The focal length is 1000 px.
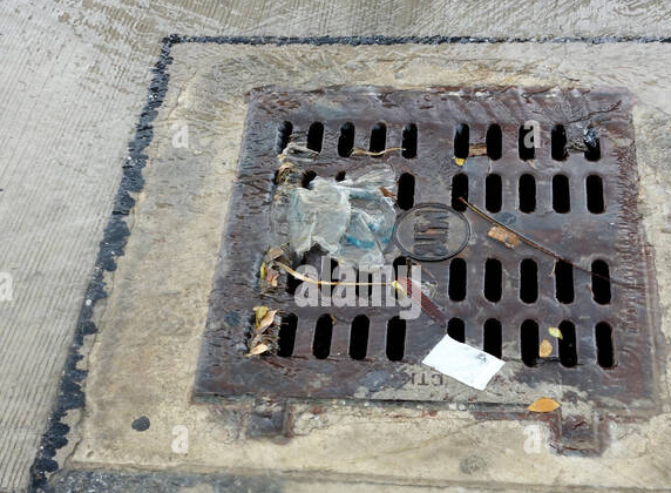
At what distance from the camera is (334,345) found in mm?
2294

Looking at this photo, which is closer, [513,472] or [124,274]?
[513,472]

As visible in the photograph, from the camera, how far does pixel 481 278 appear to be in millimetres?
2399

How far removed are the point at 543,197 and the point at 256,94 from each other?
910 millimetres

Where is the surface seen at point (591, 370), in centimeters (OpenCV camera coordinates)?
(57, 28, 220)

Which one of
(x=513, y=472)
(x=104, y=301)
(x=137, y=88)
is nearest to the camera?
(x=513, y=472)

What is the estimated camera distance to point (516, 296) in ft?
7.74

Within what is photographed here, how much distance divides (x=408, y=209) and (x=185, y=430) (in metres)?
0.82

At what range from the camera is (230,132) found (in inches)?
112

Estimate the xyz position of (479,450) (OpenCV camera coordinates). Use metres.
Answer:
(0.30, 0.43, 2.07)

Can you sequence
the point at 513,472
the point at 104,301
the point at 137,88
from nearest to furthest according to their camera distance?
the point at 513,472, the point at 104,301, the point at 137,88

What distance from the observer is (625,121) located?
278 centimetres

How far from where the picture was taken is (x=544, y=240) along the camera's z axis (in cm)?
248

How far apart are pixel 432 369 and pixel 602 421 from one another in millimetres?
387

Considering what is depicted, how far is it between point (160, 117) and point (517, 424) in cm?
143

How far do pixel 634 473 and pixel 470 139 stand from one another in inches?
42.8

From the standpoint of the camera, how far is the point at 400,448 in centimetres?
209

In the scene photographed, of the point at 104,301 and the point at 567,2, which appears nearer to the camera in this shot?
the point at 104,301

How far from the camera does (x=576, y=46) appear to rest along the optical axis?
9.98 feet

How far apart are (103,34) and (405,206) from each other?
1254mm

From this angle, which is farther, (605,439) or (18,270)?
(18,270)

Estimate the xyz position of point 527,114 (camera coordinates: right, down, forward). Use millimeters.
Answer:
(533, -362, 2810)

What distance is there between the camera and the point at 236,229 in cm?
256
